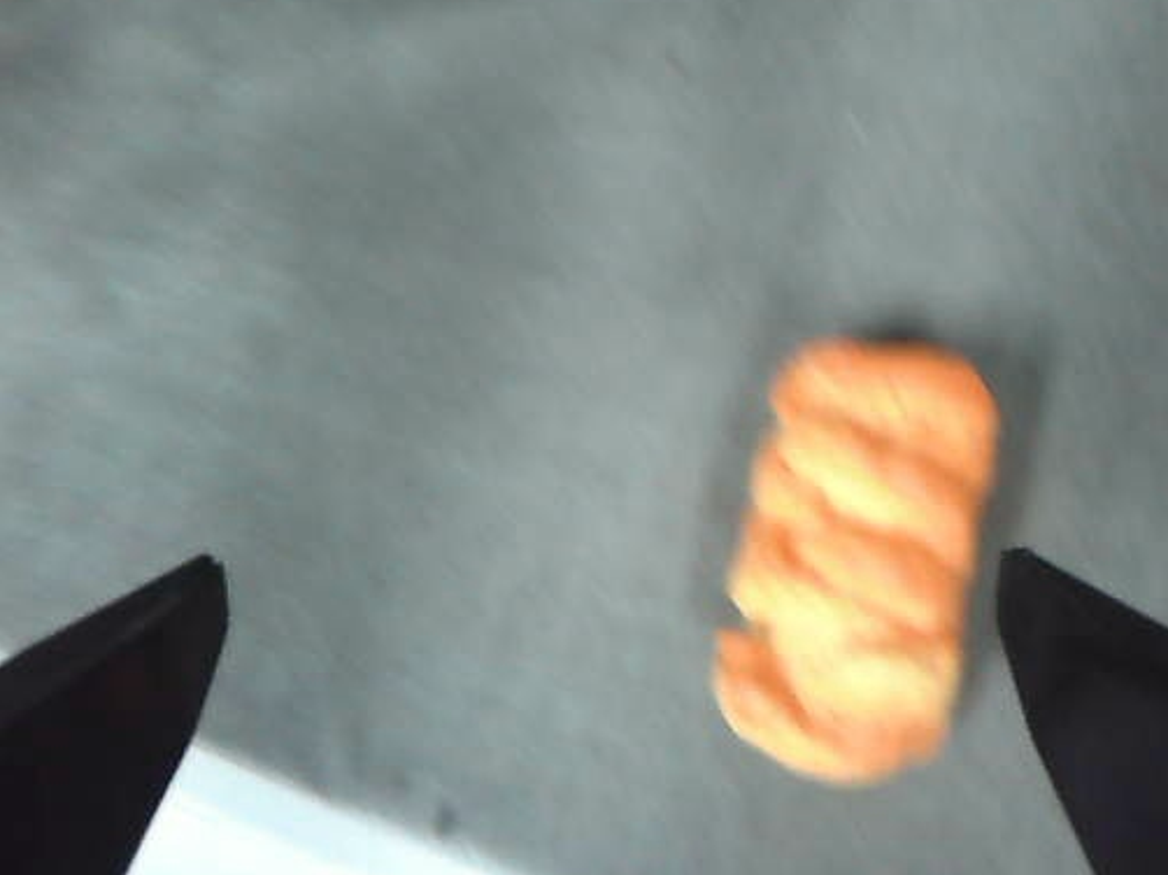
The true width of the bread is 59 millimeters.
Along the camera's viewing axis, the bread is 260 millimeters out.
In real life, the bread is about 111 millimeters long.
